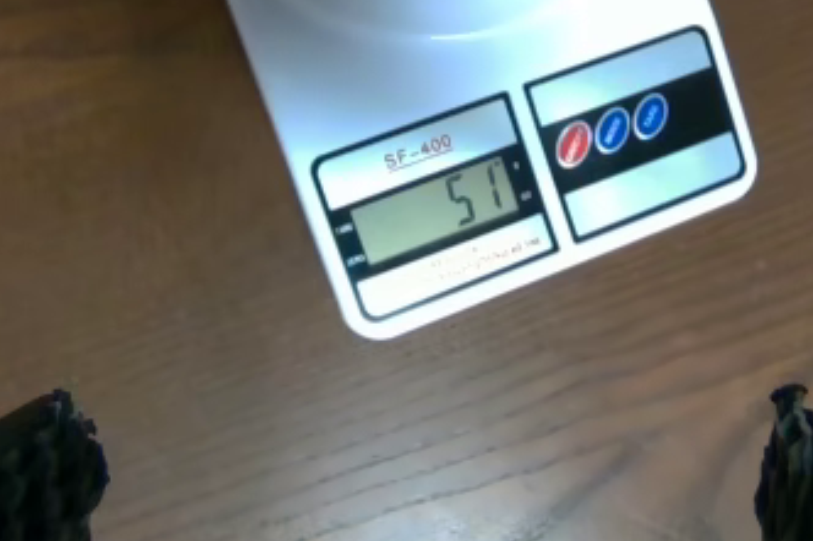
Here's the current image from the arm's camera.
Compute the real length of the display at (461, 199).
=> 5.1 cm or so.
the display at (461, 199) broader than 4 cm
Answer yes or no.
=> No
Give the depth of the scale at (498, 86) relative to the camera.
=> Its depth is about 25.8 cm.
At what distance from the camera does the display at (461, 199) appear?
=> The camera is 25.7 cm from the display at (461, 199).
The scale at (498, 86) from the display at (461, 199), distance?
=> Just about 3.8 cm.
